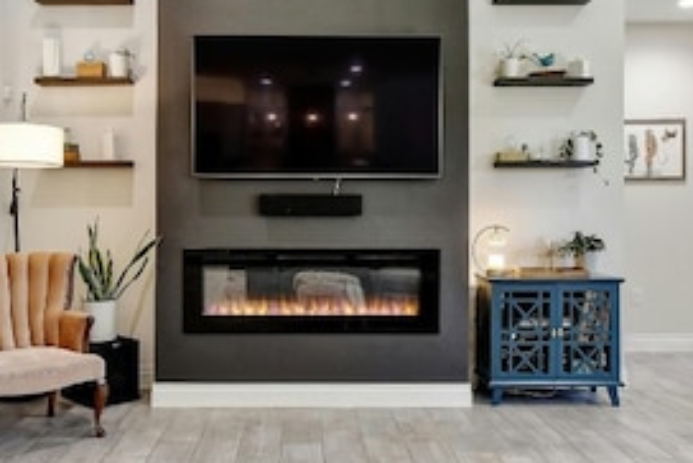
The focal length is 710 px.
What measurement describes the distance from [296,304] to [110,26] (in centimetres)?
205

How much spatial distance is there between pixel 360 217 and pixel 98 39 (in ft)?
6.45

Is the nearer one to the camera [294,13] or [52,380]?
[52,380]

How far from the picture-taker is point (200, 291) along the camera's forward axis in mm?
3991

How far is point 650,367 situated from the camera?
16.5ft

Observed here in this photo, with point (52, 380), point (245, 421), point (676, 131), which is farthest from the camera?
point (676, 131)

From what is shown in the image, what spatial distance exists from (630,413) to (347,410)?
1518 millimetres

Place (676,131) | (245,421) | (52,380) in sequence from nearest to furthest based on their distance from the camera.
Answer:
(52,380)
(245,421)
(676,131)

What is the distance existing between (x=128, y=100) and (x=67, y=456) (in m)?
2.13

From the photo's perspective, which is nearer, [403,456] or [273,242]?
[403,456]

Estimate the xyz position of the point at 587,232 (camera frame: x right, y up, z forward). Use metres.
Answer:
(1.49, 0.00, 4.51)

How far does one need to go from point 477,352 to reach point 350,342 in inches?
33.6

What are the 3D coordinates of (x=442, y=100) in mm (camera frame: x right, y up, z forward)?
(527, 748, 3979)

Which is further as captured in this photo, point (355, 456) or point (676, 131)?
point (676, 131)

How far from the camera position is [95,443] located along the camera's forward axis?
3309 millimetres

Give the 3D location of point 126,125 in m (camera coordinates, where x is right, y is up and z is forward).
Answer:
(-1.37, 0.66, 4.26)

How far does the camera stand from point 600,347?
13.8ft

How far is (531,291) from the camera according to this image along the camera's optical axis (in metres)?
4.12

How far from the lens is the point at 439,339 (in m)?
4.07

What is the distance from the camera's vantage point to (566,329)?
13.6ft

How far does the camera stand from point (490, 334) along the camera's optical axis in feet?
13.5

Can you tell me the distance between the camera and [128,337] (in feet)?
13.9

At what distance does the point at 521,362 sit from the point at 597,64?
6.25 feet
